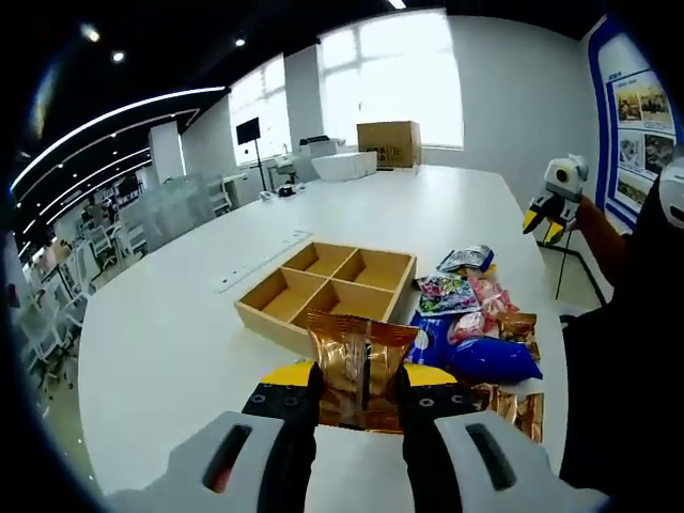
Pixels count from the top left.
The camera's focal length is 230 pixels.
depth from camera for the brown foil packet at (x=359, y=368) about 0.3 feet
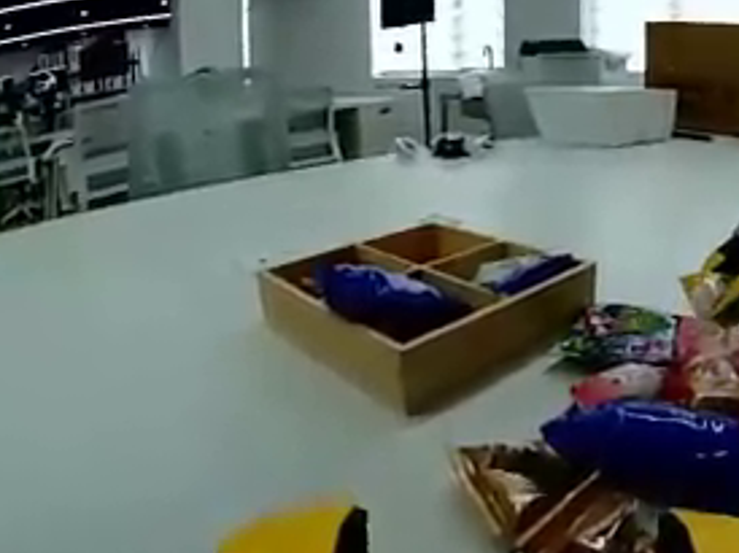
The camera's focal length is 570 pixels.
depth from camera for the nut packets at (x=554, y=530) about 0.7 feet
